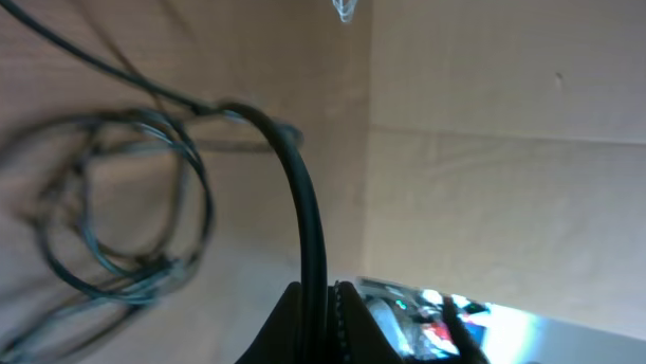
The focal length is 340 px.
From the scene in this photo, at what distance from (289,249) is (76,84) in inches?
13.77

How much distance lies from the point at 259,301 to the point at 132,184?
251mm

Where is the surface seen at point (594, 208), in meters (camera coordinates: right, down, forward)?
(0.544, 0.054, 0.686)

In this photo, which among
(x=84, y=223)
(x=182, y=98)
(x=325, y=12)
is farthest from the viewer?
(x=325, y=12)

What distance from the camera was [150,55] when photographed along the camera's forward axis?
0.804 ft

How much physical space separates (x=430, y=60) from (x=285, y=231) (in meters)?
0.491

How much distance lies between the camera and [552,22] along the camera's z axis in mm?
620

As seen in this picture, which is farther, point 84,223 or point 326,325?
point 84,223

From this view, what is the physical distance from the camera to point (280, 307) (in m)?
0.077

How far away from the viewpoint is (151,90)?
0.819ft

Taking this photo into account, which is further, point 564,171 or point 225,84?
point 564,171

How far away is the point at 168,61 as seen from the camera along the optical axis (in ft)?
0.854

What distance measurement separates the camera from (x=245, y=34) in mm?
343

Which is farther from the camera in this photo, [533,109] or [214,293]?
[533,109]

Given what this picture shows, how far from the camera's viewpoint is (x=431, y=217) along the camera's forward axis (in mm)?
828

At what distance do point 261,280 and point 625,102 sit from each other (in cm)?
70.0

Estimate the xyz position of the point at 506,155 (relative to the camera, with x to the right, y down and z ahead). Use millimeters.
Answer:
(385, -57, 719)

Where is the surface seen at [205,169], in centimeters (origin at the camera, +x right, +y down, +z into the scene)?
(-10.8, -1.1, 31.5)

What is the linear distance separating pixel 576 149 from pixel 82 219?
793 mm

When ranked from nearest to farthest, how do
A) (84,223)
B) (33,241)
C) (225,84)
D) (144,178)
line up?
(33,241) < (84,223) < (144,178) < (225,84)

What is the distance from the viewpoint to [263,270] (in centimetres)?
43.7

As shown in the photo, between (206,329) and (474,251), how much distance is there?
2.180 ft

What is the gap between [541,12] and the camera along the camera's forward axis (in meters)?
0.621
